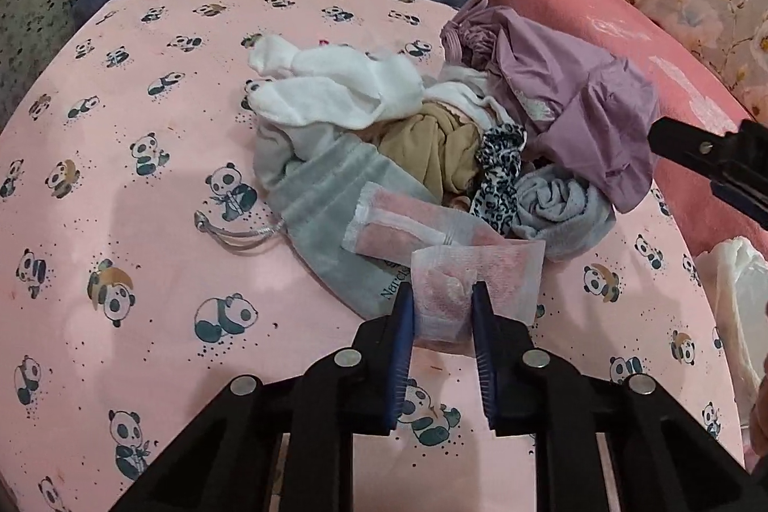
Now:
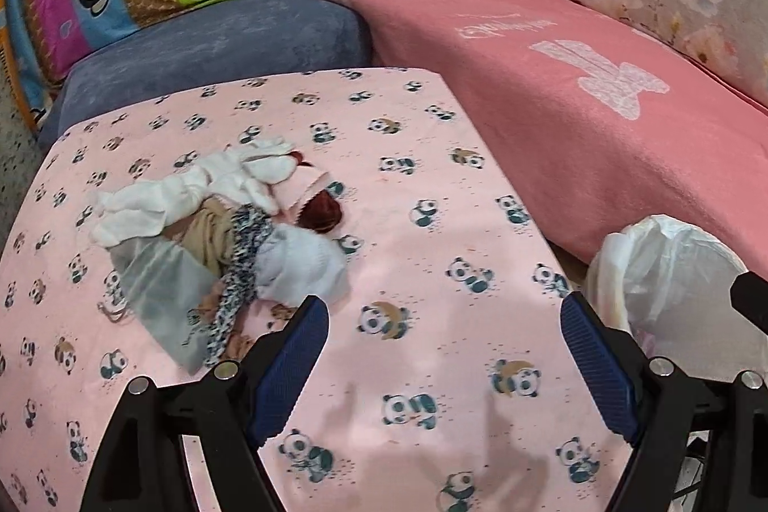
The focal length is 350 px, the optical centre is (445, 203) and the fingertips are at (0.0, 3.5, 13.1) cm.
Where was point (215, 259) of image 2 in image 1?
[442, 183]
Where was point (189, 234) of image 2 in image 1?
[400, 141]
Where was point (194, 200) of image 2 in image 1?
[420, 99]
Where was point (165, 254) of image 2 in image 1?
[363, 160]
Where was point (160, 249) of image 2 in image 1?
[354, 151]
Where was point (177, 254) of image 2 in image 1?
[379, 164]
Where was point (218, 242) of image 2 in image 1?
[451, 162]
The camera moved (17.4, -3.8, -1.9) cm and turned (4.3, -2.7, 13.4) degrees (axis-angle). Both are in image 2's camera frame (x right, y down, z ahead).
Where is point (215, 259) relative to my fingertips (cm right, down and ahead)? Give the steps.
In image 1: (442, 183)
Lens distortion: too large to triangulate
Estimated depth ~ 21.3 cm
Right of the camera ~ -16.8 cm
Down from the camera ~ 4.1 cm
From the fingertips = (right, down, depth) - fingertips = (-16.8, 4.1, 21.3) - (0.0, 3.5, 13.1) = (-16.8, 0.6, 8.2) cm
Between the fingers? no
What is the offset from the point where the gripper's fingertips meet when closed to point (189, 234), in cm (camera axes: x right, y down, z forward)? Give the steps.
In image 1: (400, 141)
Lens distortion: too large to triangulate
Estimated depth ~ 21.5 cm
Right of the camera ~ -19.6 cm
Down from the camera ~ 2.3 cm
From the fingertips = (right, down, depth) - fingertips = (-19.6, 2.3, 21.5) - (0.0, 3.5, 13.1) = (-19.6, -1.2, 8.4) cm
Between the fingers? no
